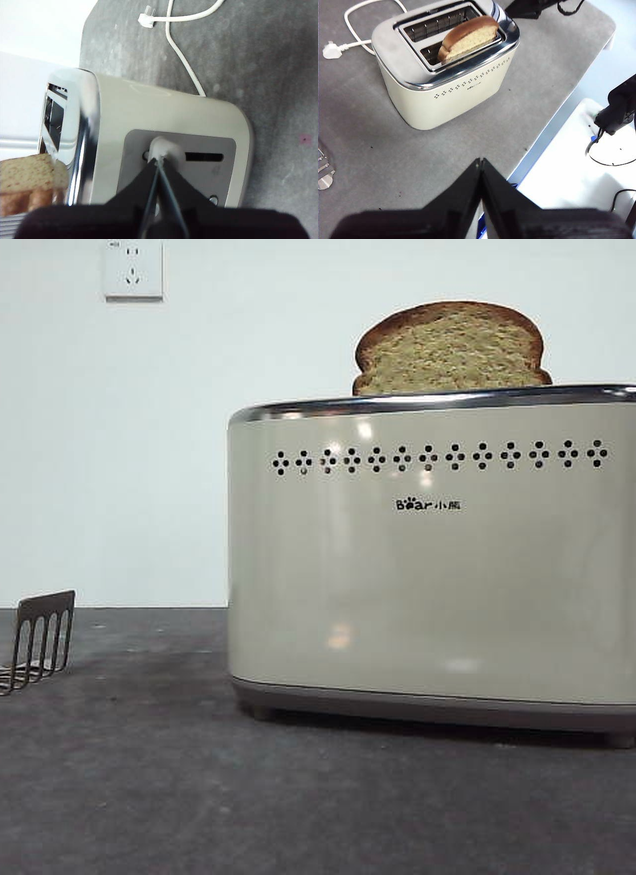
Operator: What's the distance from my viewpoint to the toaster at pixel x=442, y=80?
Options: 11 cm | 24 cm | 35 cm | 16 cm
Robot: 35 cm
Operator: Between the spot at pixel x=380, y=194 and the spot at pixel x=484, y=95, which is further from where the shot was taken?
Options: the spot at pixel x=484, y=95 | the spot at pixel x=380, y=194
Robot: the spot at pixel x=484, y=95
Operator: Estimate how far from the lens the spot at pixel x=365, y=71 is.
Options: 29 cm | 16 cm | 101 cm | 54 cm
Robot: 54 cm
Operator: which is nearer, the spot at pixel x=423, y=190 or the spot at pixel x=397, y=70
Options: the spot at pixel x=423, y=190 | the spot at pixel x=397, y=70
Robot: the spot at pixel x=397, y=70
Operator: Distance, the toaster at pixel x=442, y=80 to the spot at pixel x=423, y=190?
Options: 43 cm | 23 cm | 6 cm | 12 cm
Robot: 23 cm
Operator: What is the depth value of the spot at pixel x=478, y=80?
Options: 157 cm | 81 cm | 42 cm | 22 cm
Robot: 42 cm
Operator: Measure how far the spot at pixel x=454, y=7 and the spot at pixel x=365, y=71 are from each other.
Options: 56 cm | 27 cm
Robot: 27 cm
